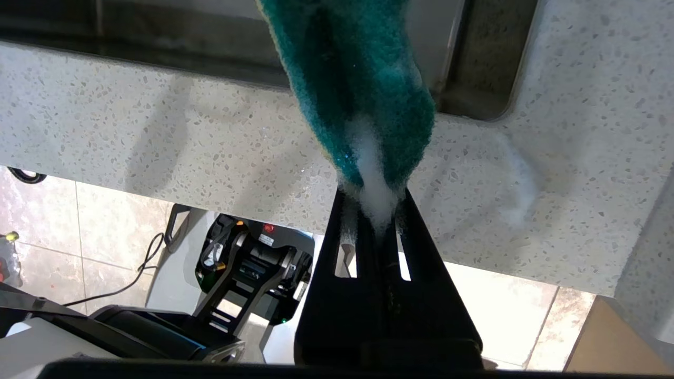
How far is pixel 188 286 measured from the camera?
1071 millimetres

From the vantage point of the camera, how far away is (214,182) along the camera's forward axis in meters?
0.26

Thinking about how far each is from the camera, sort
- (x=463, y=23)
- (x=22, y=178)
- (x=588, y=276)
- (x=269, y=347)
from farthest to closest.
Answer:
(x=22, y=178) > (x=269, y=347) > (x=463, y=23) > (x=588, y=276)

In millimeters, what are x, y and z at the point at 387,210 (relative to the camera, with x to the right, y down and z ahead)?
(13, 5, 92)

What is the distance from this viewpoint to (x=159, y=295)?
109.8 centimetres

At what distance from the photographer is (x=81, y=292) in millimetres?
1509

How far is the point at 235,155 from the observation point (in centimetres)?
25.4

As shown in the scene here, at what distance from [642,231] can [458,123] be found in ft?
0.46

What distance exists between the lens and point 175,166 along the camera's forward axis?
10.43 inches

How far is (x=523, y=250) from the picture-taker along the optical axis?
0.24 meters

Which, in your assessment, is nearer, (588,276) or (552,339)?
(588,276)

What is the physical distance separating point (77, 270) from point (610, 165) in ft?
6.13

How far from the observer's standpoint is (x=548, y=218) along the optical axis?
230 mm

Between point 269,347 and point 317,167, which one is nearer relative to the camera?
point 317,167

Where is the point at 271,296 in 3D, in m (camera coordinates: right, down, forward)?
(-0.222, 0.353, 1.135)

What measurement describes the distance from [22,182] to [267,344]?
49.41 inches

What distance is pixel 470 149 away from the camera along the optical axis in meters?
0.23

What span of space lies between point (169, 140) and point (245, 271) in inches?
33.03

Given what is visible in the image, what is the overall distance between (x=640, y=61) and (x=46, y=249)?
1.97 meters

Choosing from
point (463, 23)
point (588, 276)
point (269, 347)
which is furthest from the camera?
point (269, 347)

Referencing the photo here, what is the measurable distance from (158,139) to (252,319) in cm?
101.2

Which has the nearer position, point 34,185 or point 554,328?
point 554,328

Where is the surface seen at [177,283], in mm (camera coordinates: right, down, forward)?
(-512, 296, 1077)
